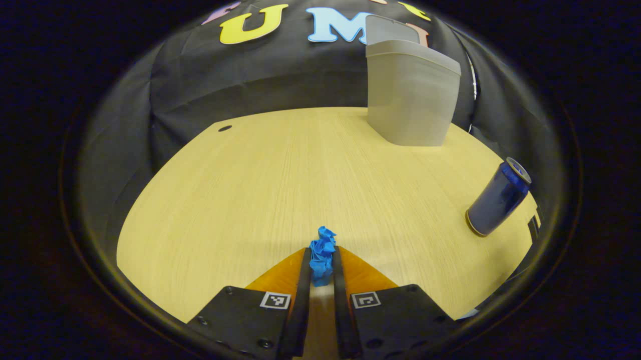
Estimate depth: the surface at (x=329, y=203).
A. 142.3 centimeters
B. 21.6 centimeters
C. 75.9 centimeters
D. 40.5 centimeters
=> B
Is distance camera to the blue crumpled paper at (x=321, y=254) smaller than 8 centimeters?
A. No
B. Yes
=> A
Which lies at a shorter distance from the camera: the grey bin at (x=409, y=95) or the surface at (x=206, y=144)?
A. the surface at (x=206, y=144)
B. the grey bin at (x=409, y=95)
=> B
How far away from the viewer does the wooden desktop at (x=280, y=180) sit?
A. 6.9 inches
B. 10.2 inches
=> B
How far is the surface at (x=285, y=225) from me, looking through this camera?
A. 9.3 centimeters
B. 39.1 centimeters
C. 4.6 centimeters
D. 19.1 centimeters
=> D
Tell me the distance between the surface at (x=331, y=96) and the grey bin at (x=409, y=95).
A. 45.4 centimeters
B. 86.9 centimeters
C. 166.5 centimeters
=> A
